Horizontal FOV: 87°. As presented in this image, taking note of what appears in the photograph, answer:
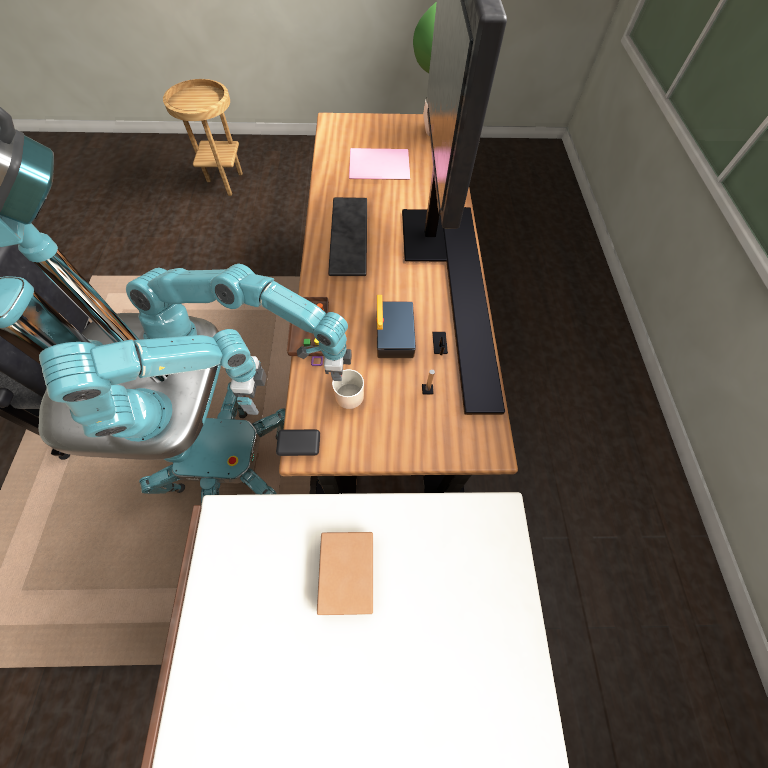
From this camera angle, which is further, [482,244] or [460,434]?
[482,244]

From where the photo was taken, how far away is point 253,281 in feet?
3.360

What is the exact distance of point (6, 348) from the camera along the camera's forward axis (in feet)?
4.644

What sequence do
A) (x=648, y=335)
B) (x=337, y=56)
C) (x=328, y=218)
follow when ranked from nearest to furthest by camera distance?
(x=328, y=218) → (x=648, y=335) → (x=337, y=56)

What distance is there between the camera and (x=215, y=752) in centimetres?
85.7

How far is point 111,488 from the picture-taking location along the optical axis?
1.987m

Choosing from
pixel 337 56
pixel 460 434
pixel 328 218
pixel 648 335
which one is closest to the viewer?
pixel 460 434

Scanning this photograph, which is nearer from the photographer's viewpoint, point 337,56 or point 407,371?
point 407,371

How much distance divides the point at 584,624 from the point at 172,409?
6.188 feet

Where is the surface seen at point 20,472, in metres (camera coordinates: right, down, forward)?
(-1.808, 0.440, 2.022)

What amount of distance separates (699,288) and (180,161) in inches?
143.37

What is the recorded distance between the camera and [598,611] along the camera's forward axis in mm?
1807

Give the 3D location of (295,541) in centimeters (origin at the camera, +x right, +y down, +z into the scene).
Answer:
(-23.0, 40.9, 105.6)

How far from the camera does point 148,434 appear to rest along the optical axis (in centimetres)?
115.2

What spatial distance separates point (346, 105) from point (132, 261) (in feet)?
6.672

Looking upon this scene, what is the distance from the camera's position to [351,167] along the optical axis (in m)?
2.023

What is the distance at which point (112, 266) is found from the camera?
2.693 m

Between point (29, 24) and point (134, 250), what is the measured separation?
5.530 ft

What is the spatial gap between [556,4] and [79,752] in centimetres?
469.7

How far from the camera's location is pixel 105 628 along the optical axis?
5.645 feet

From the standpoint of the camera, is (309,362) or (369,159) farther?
(369,159)

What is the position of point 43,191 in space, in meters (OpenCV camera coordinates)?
(-0.567, -0.321, 0.677)

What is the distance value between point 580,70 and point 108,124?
3743 millimetres
